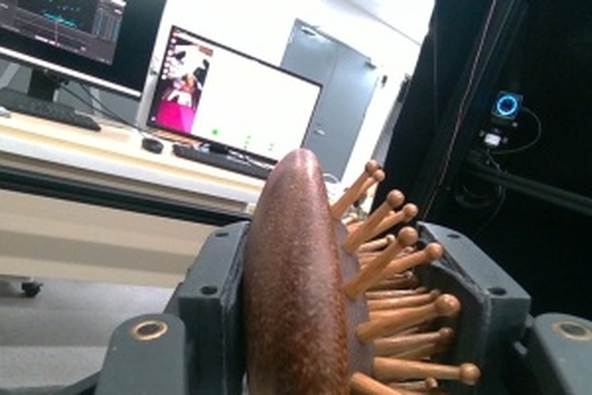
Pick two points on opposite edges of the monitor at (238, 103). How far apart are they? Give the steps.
True size: about 58.6 cm
Endpoints: (161, 76), (306, 127)
Apparent size = sqrt((306 - 161)^2 + (127 - 76)^2) = 154 px
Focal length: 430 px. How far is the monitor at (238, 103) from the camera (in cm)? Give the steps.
Depth = focal length * true size / apparent size = 430 * 58.6 / 154 = 163.6 cm
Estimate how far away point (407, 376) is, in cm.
8.6
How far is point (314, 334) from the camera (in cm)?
7.2
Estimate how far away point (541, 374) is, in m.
0.068
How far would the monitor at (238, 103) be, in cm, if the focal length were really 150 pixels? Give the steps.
Depth = focal length * true size / apparent size = 150 * 58.6 / 154 = 57.1 cm
